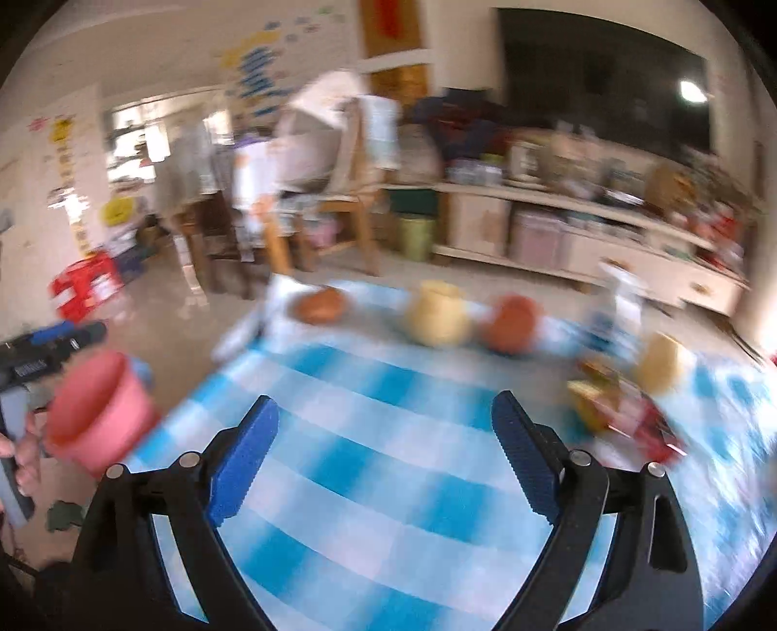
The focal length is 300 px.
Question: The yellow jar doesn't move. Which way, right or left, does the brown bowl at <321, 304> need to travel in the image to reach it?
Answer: right

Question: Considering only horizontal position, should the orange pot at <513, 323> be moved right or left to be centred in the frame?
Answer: left

